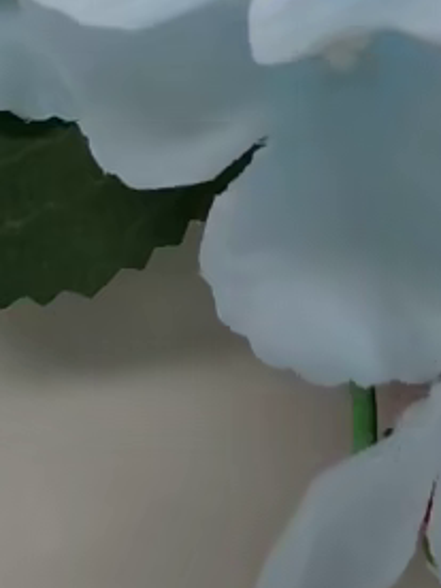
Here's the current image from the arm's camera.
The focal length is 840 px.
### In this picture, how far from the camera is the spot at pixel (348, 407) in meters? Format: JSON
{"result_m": 0.18}

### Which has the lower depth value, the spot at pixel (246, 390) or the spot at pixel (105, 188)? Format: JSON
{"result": "spot at pixel (105, 188)"}

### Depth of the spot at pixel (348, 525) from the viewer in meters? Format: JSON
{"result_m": 0.08}

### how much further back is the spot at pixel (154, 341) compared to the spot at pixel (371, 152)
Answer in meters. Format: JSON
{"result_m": 0.09}

